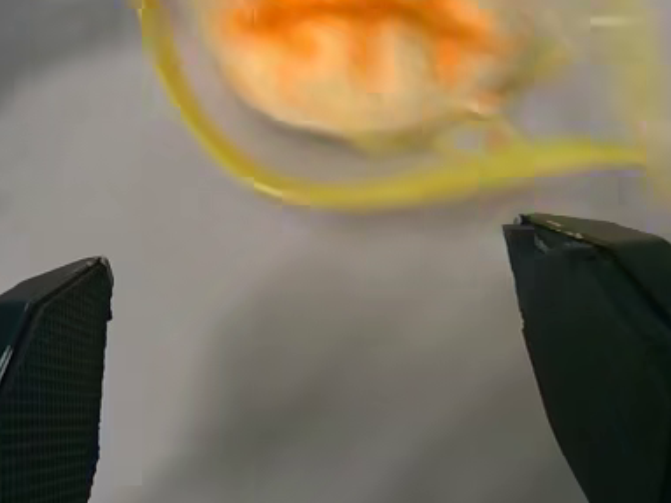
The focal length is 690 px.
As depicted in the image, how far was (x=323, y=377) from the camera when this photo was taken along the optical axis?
0.457 ft

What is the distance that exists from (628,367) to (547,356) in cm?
2.1

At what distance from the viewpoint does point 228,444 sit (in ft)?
0.430

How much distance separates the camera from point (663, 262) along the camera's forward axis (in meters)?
0.076

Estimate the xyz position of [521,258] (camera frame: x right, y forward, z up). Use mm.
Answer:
(26, 101, -1)

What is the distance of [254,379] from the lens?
0.140 metres

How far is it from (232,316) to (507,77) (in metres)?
0.086

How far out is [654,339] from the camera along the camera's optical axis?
7.0cm

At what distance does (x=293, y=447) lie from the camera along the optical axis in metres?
0.130

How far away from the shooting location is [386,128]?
0.163 m

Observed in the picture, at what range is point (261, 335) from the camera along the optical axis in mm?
147

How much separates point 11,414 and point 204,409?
7.4cm

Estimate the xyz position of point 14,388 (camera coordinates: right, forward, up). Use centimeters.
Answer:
(-3.1, 6.5, -1.3)

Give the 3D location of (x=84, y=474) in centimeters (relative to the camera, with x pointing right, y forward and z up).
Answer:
(-3.1, 8.4, -2.8)

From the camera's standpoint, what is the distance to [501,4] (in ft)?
0.534

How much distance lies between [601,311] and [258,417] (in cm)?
7.7
